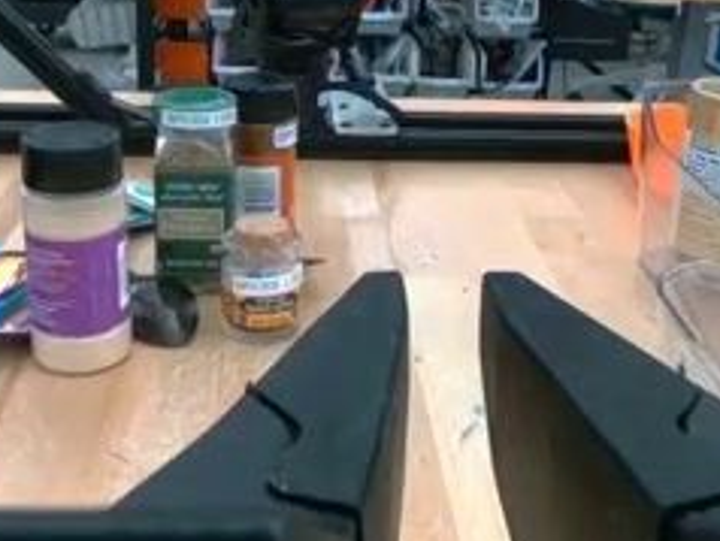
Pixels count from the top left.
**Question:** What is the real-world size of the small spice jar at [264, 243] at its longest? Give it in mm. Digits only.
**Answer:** 57

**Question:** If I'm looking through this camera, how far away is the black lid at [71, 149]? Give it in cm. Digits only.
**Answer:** 42.0

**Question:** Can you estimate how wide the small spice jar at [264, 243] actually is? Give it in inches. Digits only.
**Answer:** 1.5

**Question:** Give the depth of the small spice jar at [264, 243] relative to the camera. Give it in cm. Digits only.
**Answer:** 47.3

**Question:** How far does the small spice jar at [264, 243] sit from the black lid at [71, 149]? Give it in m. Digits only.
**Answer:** 0.105

